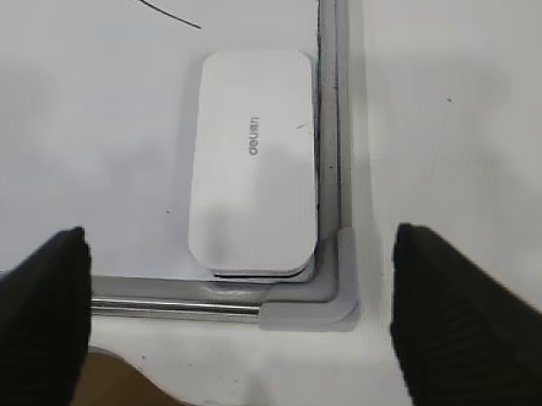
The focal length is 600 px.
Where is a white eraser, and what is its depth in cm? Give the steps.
Location: (254, 161)
Endpoints: (193, 164), (314, 164)
Span in the image = 314 - 193 = 121 px
True span ≈ 5.8 cm
Distance = focal length × true span / span in the image = 600 × 5.8 / 121 = 28.8 cm
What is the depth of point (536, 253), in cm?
30.1
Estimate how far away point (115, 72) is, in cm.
36.6
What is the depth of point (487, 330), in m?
0.081
